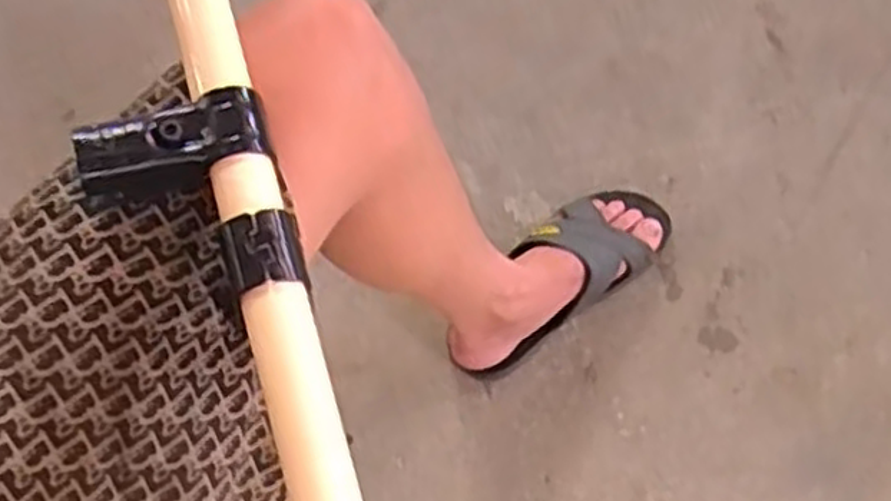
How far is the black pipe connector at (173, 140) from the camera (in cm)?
41.2
